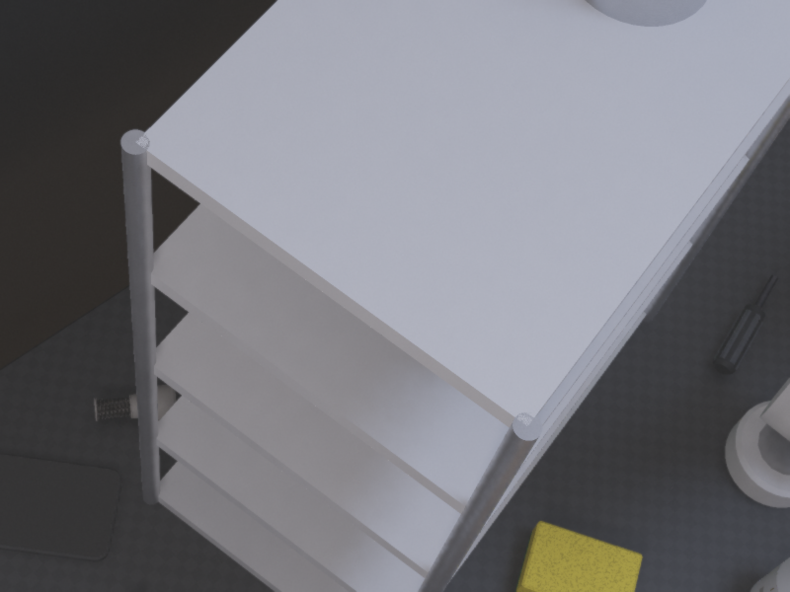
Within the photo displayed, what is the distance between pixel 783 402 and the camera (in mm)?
1184

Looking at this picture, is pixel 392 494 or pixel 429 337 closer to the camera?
pixel 429 337

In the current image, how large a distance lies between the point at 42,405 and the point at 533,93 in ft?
2.039

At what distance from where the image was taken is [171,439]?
42.95 inches

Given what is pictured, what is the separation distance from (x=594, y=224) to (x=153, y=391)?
0.379 m

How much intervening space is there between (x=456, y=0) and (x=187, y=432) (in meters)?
0.433

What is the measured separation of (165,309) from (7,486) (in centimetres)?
20.0

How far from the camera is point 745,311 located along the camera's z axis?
4.421 ft

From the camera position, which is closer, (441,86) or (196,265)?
(441,86)

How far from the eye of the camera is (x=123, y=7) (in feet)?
3.800

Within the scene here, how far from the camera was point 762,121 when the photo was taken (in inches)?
37.34

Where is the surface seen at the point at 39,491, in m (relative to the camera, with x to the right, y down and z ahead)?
(-0.281, 0.155, 1.204)

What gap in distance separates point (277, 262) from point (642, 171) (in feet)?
0.720

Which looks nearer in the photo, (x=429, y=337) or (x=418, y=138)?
(x=429, y=337)

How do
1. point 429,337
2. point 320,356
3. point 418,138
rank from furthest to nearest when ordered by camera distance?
1. point 320,356
2. point 418,138
3. point 429,337

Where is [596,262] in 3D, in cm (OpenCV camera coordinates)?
(9.7, -1.6, 73.6)

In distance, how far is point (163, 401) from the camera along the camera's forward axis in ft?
4.024

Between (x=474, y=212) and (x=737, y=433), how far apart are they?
61.4 centimetres

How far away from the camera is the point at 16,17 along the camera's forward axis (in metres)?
1.073

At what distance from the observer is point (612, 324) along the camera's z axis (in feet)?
2.868

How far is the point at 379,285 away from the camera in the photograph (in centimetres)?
71.5

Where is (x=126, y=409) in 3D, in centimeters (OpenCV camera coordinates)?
(-21.6, 9.2, 123.1)

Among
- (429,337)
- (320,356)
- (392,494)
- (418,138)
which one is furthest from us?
(392,494)
